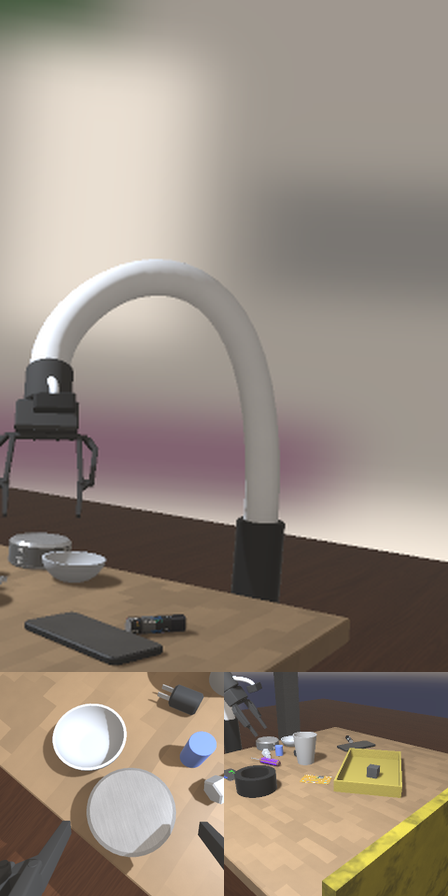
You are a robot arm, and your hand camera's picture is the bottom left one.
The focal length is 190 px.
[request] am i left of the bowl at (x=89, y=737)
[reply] No
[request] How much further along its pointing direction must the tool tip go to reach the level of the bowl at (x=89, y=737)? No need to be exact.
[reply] 0.11 m
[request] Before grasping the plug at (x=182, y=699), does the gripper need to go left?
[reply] No
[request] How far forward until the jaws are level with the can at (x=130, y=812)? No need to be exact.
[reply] 0.03 m
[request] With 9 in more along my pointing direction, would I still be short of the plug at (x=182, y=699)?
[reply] No
